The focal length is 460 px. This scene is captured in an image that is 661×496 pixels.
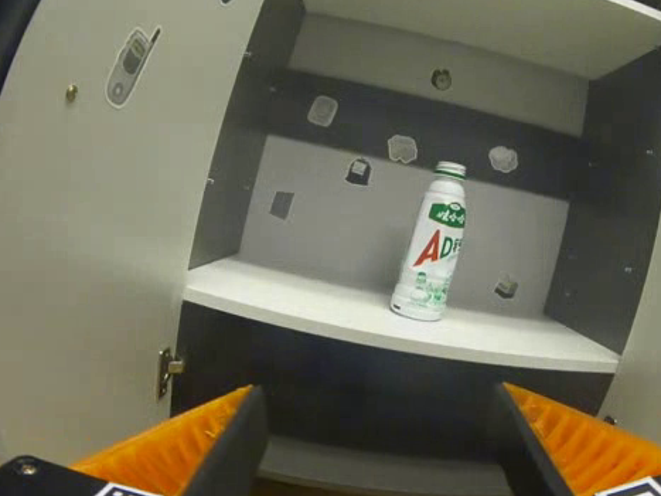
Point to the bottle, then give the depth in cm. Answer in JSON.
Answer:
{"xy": [432, 241], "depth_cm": 48.7}

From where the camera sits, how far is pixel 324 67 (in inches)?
25.43

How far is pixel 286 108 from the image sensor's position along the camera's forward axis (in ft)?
2.165

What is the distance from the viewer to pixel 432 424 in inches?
22.96

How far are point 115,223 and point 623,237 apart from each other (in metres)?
0.544

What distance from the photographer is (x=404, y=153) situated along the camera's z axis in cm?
66.3

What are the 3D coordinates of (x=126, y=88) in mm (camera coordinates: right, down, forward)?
(-121, -99, 229)

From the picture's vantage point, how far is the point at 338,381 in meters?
0.667

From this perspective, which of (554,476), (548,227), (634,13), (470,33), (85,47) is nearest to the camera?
(554,476)

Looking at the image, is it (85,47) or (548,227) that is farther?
(548,227)

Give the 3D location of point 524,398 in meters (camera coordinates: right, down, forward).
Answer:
(0.063, 0.060, 0.136)

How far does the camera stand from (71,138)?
0.196 m

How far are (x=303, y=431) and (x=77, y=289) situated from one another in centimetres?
36.5

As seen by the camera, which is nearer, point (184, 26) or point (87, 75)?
point (87, 75)

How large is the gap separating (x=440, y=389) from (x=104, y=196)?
59.6 centimetres

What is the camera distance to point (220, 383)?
57.7cm

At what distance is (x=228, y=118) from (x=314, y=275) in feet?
1.013

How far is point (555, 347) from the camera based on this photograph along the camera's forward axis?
45.1 cm
